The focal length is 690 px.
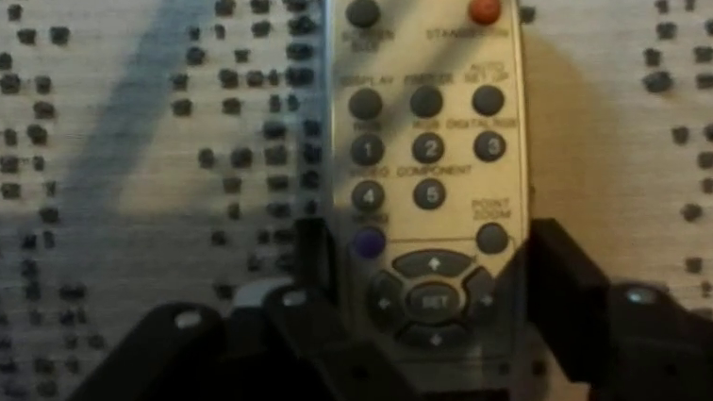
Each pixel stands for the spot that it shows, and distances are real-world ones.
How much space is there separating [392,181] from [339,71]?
0.027 meters

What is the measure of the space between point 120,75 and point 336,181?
65 mm

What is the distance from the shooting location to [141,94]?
0.565ft

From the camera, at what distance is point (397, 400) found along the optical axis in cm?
9.2

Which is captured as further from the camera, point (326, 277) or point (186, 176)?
point (186, 176)

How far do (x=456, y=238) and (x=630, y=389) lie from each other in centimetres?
6.4

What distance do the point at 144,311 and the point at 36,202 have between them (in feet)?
0.131

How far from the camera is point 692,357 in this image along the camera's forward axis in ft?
0.343

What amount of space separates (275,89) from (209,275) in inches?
1.97

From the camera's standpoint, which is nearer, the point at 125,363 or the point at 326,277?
the point at 125,363

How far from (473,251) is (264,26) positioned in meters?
0.076

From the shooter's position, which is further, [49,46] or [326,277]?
[49,46]

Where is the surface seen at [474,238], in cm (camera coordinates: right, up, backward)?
(2.6, -0.8, -15.7)

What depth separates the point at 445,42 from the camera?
6.11 inches

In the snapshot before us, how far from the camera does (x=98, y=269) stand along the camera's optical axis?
175 millimetres

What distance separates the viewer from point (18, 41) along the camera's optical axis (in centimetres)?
17.3

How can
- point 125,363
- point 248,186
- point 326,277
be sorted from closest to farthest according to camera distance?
point 125,363
point 326,277
point 248,186

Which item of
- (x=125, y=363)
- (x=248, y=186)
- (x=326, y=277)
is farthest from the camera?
(x=248, y=186)

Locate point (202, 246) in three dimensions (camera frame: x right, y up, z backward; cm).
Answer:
(-3.9, -1.2, -17.3)

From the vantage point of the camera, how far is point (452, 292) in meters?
0.157

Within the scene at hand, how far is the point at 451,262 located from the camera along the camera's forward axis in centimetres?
15.7

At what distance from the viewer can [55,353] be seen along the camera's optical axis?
180mm

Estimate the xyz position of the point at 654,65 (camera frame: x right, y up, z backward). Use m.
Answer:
(0.074, 0.034, -0.178)
